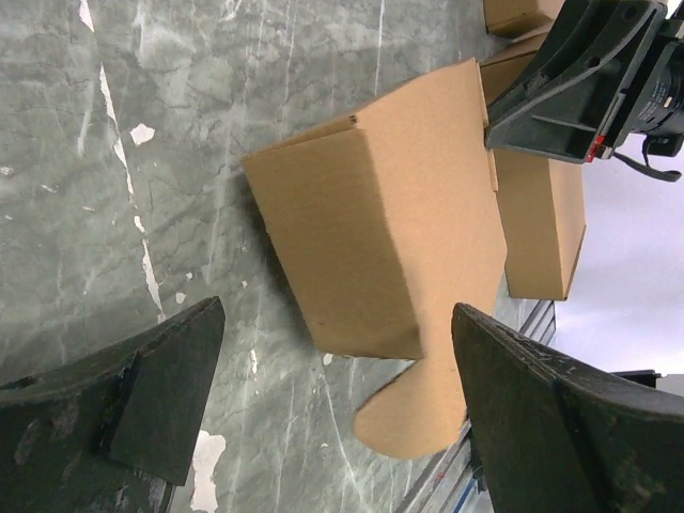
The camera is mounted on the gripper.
Input: Camera-to-point x=59, y=230 range? No need to be exact. Tell me briefly.
Output: Roughly 13 centimetres.
Input: Please estimate how far point x=32, y=296 lies from point x=90, y=342. No need to be exact. Tell me briefly.
Output: Close to 2 centimetres.
Input: Quick check: how far is point x=298, y=39 from point x=60, y=93? No need to be exact. Tell me briefly.
Output: Roughly 12 centimetres.
Input: Would you say point x=419, y=211 or point x=32, y=296 is farther from the camera? Tell me briefly.
Output: Point x=419, y=211 is the more distant one.
